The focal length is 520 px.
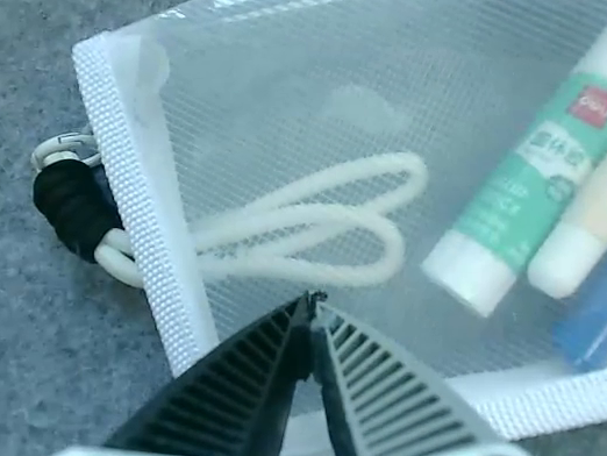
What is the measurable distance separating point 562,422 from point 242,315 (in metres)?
0.082

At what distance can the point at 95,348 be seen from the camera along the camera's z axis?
0.155m

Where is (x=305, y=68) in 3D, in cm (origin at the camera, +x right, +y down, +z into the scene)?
(0.1, -4.6, 15.1)

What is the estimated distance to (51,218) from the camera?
0.159 metres

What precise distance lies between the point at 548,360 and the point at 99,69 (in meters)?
0.147

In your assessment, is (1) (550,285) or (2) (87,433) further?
(2) (87,433)

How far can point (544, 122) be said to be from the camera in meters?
0.130

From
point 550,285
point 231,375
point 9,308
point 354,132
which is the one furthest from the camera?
point 9,308

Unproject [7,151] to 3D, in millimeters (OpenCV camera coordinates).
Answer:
(-95, -24, 174)

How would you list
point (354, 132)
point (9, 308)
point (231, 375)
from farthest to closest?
point (9, 308)
point (354, 132)
point (231, 375)

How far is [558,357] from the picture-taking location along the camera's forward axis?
122mm

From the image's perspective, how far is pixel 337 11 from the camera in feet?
0.492

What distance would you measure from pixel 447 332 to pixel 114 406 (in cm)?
9.5

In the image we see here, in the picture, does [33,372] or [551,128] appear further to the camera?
[33,372]

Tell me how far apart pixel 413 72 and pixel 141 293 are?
0.099 m

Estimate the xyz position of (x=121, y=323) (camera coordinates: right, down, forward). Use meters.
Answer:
(-0.052, 0.028, 0.154)

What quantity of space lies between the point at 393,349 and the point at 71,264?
4.13 inches

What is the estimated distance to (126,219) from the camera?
148 mm

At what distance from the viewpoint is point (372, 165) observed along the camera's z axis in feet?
0.465

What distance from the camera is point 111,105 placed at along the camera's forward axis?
0.155 m

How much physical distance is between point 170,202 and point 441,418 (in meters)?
0.096

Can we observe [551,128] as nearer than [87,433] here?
Yes

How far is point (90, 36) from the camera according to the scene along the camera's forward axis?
0.172 meters
